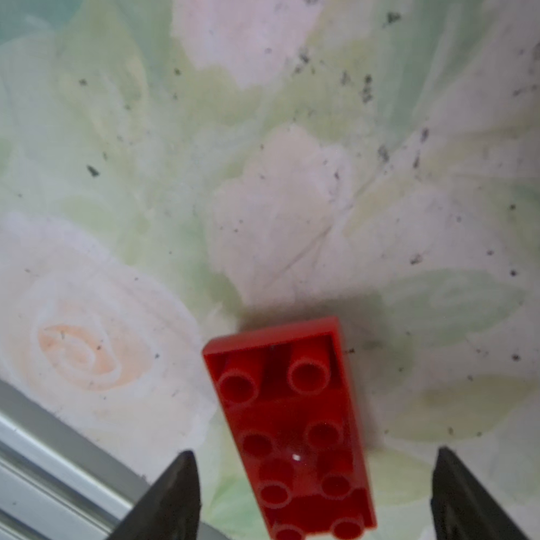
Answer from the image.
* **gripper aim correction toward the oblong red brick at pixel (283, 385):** Left by 0.6 cm, then up by 2.6 cm
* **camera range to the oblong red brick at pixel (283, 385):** 8.4 cm
